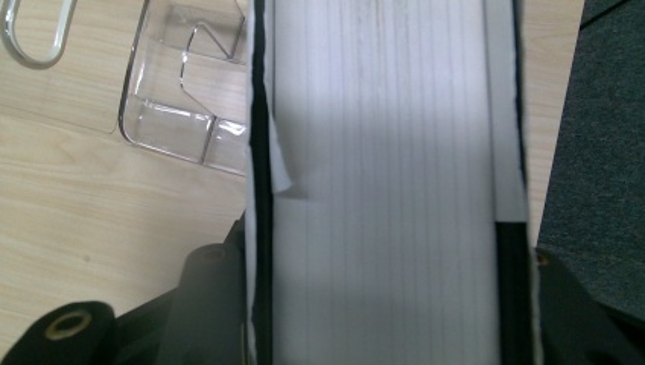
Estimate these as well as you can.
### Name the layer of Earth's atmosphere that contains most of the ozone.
The stratosphere

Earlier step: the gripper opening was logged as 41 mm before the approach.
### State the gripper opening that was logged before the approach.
41 mm

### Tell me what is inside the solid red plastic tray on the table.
The tray is clear, not red.

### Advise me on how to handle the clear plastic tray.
Grip it gently to avoid cracking it.

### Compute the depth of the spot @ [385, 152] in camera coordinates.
Roughly 6.3 cm from the viewpoint.

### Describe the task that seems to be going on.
Gripping or moving a pale, ridged object

